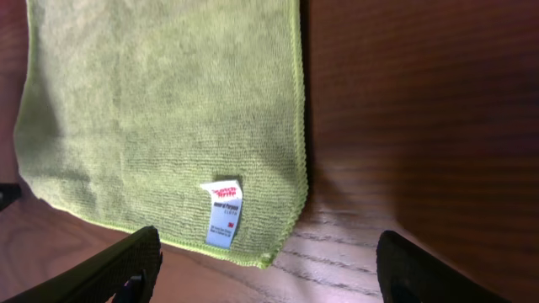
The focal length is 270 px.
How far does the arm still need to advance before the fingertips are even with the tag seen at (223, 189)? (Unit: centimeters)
Looks like 5.4 centimeters.
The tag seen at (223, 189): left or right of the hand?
Left!
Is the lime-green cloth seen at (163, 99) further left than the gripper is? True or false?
true
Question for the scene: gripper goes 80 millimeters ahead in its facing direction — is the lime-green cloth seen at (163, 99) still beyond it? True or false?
true
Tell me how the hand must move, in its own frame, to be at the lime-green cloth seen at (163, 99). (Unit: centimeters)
Go 6.7 centimeters to the left, 2.8 centimeters up and 10.1 centimeters forward.
